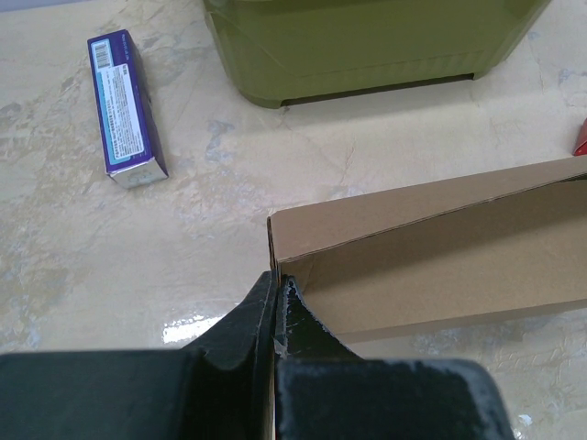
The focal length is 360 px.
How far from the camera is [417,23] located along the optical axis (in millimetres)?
319

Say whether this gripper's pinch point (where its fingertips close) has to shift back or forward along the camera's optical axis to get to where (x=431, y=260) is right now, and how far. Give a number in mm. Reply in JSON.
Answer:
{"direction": "forward", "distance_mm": 28}

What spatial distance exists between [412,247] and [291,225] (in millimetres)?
65

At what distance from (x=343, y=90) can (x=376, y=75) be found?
0.127 feet

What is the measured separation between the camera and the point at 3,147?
1.335 feet

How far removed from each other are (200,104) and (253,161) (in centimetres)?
10.3

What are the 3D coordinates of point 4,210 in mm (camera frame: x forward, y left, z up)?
(378, 316, 14)

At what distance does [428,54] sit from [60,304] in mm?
442

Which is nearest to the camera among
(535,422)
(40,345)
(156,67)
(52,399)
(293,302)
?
(52,399)

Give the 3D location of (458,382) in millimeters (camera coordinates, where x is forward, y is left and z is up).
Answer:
(32, -14, -14)

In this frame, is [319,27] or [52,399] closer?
[52,399]

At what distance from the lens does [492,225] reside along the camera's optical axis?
7.30 inches

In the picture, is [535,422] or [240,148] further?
[240,148]

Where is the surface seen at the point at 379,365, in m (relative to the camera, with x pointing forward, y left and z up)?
(0.033, -0.007, -0.013)

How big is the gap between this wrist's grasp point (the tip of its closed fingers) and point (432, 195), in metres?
0.086

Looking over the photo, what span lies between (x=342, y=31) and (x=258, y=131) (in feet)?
0.470

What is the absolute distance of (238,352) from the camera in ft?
0.237

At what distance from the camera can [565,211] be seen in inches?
7.34

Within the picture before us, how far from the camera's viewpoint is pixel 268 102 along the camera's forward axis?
408 mm

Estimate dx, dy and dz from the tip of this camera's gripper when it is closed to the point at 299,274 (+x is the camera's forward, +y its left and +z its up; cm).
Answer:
(2.1, -0.8, 0.0)

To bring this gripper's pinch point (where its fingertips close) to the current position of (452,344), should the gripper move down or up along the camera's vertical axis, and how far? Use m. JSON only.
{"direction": "down", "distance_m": 0.087}

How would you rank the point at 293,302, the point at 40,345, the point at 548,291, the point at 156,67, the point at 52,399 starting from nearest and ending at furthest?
1. the point at 52,399
2. the point at 293,302
3. the point at 548,291
4. the point at 40,345
5. the point at 156,67

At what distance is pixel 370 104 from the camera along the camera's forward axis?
1.377ft

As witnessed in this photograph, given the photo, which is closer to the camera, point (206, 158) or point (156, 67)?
point (206, 158)

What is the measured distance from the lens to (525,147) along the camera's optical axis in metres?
0.397

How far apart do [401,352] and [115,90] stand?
0.396 metres

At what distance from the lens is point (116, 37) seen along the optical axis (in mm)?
409
